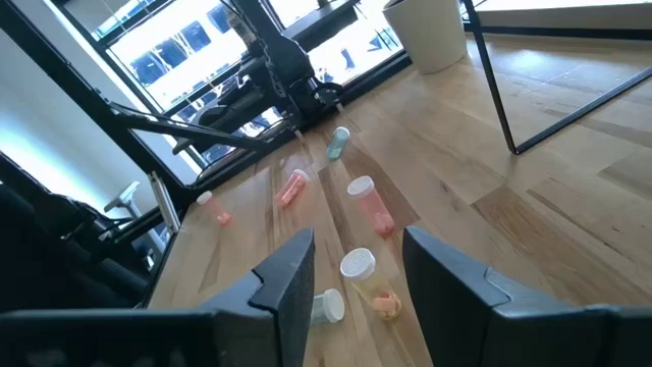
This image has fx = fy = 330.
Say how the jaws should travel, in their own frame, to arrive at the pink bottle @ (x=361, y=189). right by 1.7 cm, down by 6.3 cm and forward by 20.8 cm
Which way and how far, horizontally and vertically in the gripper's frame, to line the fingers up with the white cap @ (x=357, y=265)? right by 0.7 cm and down by 8.9 cm
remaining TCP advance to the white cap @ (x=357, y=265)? approx. 11.6 cm
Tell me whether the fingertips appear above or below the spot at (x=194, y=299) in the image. above
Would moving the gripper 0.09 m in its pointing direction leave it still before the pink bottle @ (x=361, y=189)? yes
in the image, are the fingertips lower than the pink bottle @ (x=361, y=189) yes
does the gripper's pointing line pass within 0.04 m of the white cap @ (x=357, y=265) no
